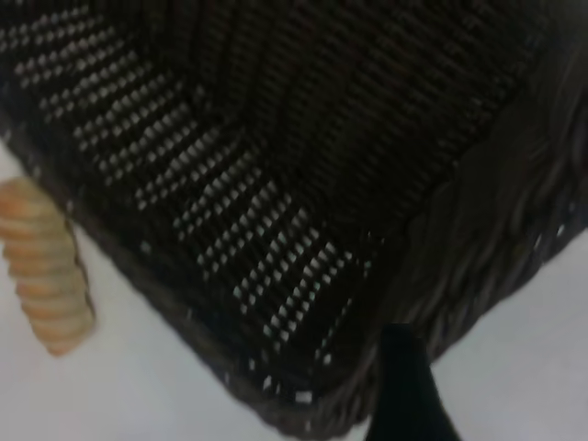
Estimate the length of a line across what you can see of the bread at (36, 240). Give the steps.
True span ≈ 14.7 cm
Edge pixels: (16, 178), (72, 348)
Span in pixels = sqrt((72 - 16)^2 + (348 - 178)^2) = 179 px
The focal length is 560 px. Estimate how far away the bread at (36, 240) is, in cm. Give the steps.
Depth = focal length * true span / span in pixels = 560 * 14.7 / 179 = 46.0 cm
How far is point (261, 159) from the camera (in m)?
0.29
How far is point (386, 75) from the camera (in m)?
0.25
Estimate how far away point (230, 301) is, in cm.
24.0
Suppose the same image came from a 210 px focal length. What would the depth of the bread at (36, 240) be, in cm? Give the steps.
Depth = focal length * true span / span in pixels = 210 * 14.7 / 179 = 17.2 cm
